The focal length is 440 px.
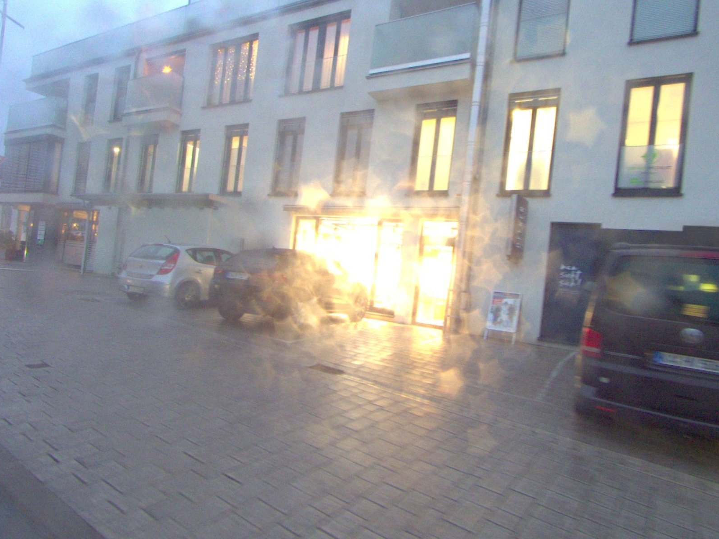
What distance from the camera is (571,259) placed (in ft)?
33.0

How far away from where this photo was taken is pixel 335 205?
13346mm

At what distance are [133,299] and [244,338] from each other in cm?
376

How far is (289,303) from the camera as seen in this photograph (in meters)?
8.22

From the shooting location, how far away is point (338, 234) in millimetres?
13529

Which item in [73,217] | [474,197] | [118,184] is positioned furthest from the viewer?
[73,217]

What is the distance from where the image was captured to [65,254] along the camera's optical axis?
21614 millimetres

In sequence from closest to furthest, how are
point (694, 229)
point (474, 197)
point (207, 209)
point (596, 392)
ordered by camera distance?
point (596, 392) → point (694, 229) → point (474, 197) → point (207, 209)

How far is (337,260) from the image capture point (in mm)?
13619

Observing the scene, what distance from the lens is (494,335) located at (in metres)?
10.6

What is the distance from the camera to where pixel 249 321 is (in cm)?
885

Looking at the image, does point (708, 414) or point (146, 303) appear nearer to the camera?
point (708, 414)

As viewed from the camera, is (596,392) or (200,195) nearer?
(596,392)

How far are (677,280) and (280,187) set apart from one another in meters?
12.2

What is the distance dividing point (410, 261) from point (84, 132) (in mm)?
17908

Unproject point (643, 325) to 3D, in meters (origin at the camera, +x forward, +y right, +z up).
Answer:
(4.16, 2.70, -0.52)

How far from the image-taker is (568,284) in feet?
33.0

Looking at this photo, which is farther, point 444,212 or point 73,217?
point 73,217

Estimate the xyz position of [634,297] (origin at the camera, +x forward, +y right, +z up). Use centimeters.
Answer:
(424, 266, -26)

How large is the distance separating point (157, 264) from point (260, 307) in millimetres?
3281

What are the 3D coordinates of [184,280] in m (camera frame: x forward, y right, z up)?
(9.86, -3.87, -0.25)

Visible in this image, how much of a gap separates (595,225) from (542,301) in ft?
6.51

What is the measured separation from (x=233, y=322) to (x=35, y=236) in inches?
802
